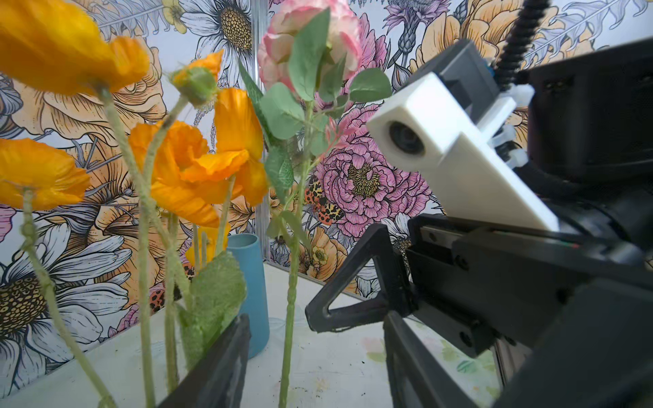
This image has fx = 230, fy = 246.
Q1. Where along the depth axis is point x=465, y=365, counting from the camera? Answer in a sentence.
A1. It's about 0.455 m away.

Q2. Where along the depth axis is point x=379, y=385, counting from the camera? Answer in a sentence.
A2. It's about 0.411 m away.

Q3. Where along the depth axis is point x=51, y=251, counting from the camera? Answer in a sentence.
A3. It's about 0.410 m away.

